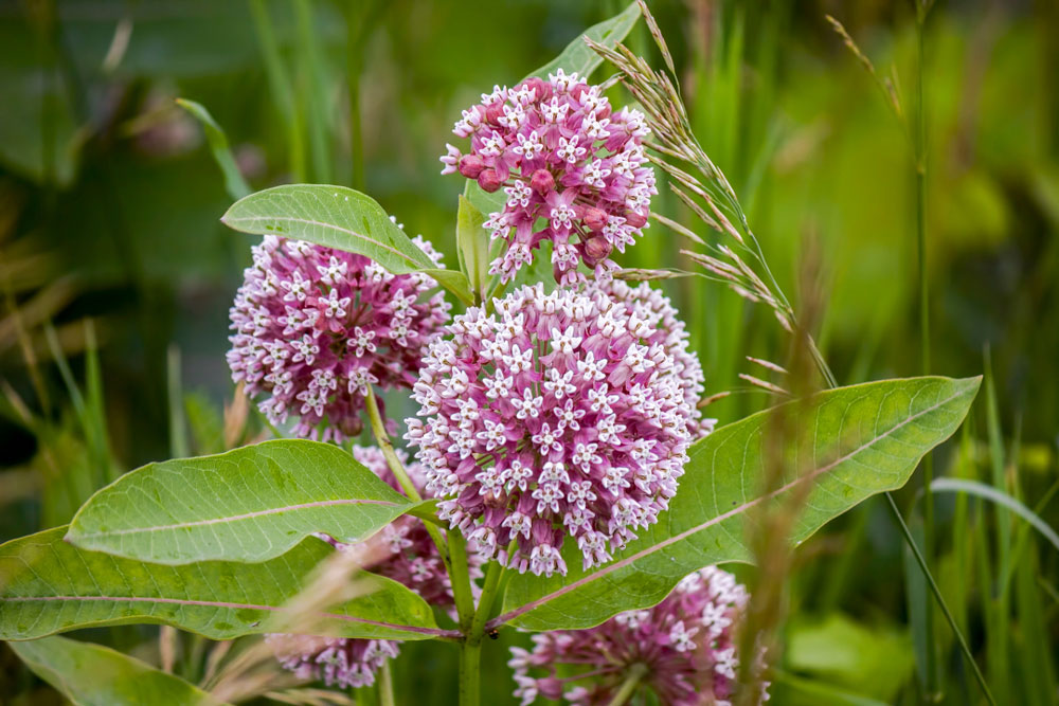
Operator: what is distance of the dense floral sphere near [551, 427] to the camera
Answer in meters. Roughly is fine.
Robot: 0.41
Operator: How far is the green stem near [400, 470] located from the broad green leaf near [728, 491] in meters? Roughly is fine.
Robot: 0.10
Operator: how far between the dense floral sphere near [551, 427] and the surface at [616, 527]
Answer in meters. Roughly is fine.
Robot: 0.03
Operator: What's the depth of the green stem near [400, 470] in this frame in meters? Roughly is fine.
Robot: 0.44
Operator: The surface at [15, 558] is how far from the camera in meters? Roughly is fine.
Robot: 0.41
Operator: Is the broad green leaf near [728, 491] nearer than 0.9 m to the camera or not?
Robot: Yes
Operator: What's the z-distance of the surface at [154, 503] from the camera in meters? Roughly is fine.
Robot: 0.38
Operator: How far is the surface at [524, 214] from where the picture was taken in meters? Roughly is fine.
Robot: 0.42
